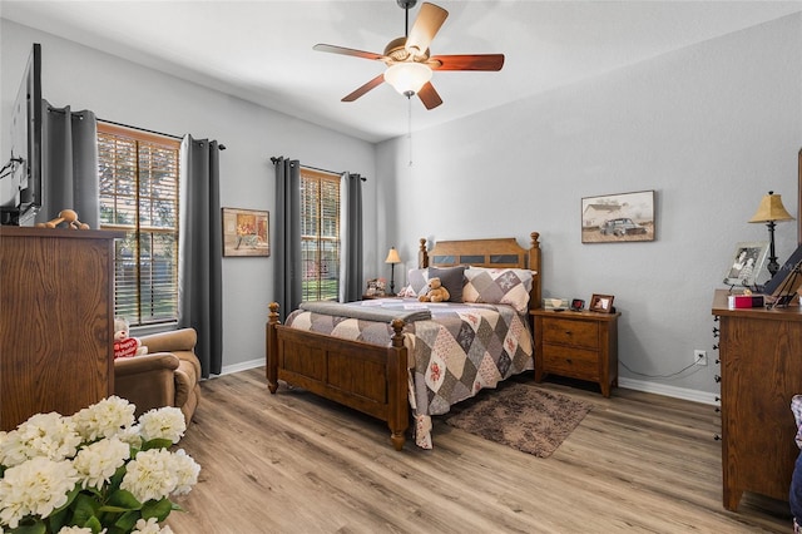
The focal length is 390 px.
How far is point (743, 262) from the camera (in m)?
2.549
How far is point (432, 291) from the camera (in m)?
3.975
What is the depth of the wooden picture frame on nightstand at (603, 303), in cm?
349.2
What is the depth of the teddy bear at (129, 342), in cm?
246.5
